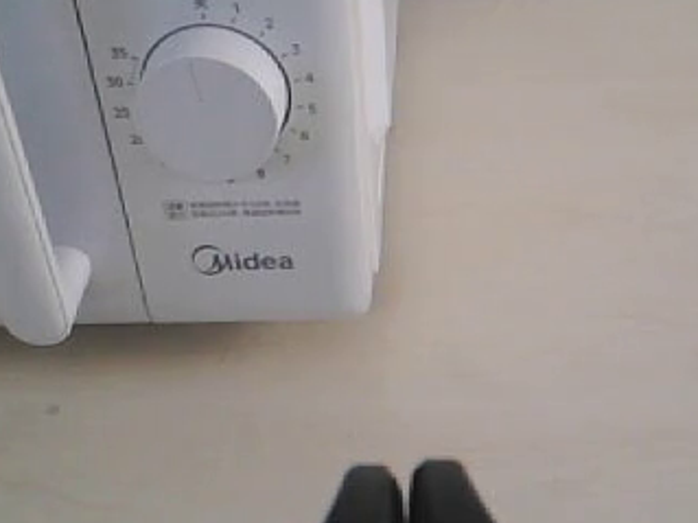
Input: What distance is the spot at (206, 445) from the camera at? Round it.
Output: I'd say 37 centimetres.
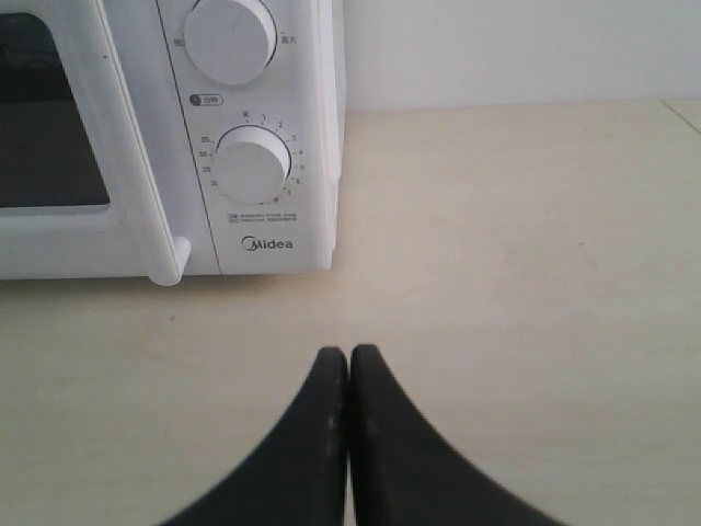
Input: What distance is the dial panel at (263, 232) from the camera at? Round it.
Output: I'd say 36 centimetres.
